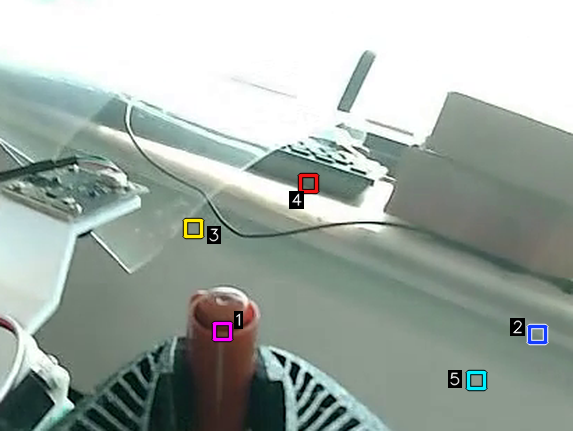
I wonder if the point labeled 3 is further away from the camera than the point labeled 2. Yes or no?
yes

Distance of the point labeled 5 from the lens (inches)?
19.1 in

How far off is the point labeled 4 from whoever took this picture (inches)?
21.9 in

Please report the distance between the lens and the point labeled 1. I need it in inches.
4.6 in

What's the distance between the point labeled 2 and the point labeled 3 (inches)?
11.3 in

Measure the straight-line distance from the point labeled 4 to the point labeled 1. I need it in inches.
17.4 in

